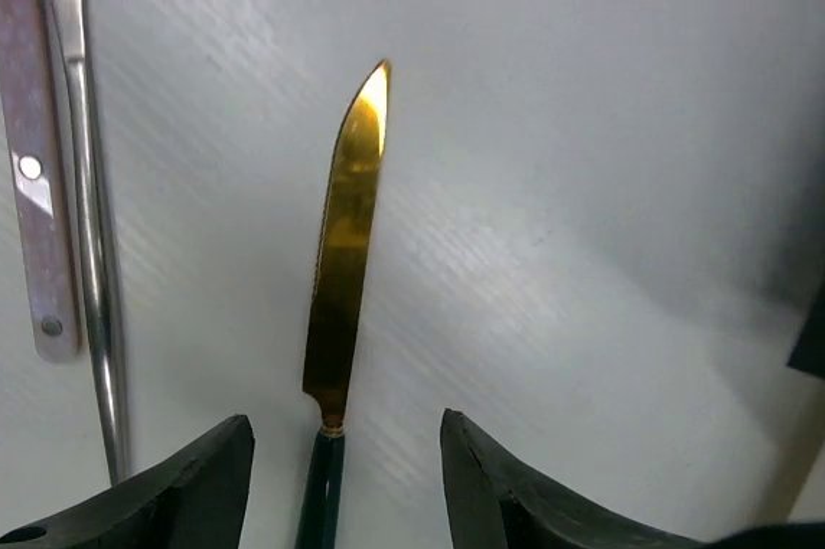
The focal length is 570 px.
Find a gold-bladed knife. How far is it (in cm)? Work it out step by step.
Location: (355, 159)
Endpoints: (308, 341), (353, 347)
Span in the image = sqrt((353 - 308)^2 + (347 - 341)^2) = 45 px
True span: about 1.5 cm
Depth = focal length * true span / span in the image = 570 * 1.5 / 45 = 19.0 cm
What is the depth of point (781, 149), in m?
0.189
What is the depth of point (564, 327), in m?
0.199
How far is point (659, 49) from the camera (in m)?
0.174
